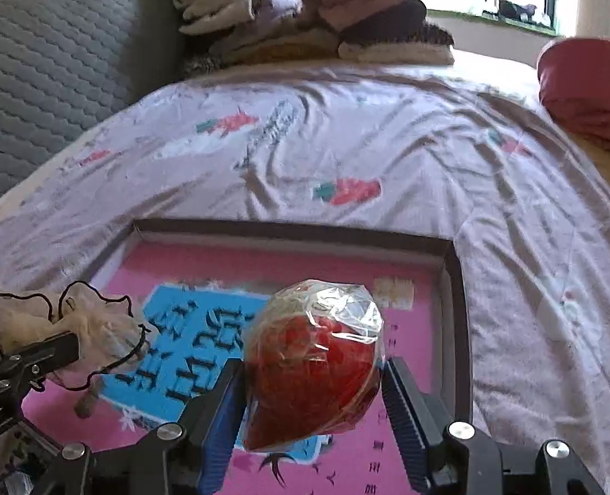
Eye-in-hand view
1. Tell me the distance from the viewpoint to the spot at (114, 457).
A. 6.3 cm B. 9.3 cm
A
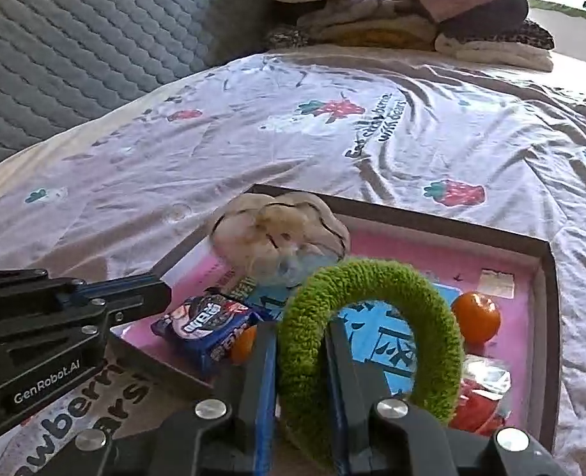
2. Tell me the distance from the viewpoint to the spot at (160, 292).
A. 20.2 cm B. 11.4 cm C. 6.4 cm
A
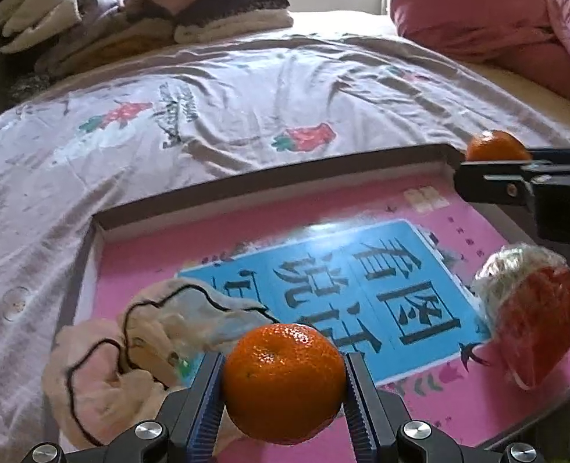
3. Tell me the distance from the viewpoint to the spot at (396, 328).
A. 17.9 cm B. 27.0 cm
A
